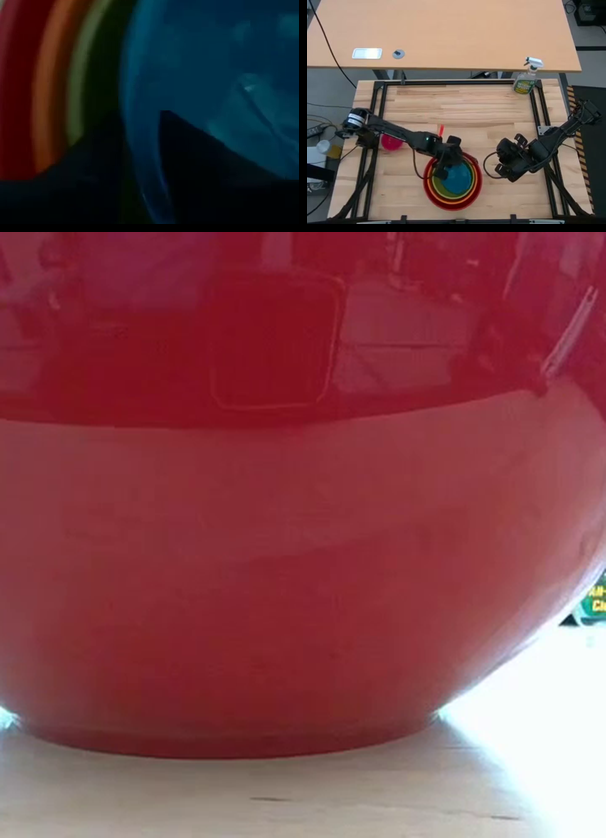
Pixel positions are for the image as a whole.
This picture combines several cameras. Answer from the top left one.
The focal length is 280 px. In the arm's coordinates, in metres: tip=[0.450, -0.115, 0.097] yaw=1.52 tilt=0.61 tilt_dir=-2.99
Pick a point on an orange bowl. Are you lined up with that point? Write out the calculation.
Orange bowl: pixel (61, 46)
Where the gripper would land if it went straight down: (146, 123)
Gap right in the picture: about -0.032 m
Gap up in the picture: about 0.029 m
Picture right, in the arm's axes = (cos(yaw), sin(yaw)) = (cos(1.52), sin(1.52)) = (0.051, 0.999)
Picture up, in the arm's axes = (-sin(yaw), cos(yaw)) = (-0.999, 0.051)
Move = gap right * picture right + gap up * picture up = -0.032 * (0.051, 0.999) + 0.029 * (-0.999, 0.051) = (-0.031, -0.030) m
Goal = tip + move = (0.450, -0.115) + (-0.031, -0.030) = (0.419, -0.145) m
Distance to move = sqrt((-0.031)^2 + (-0.030)^2) = 0.043 m
Lined up (within 0.02 m)? 0.043 >= 0.02, so no
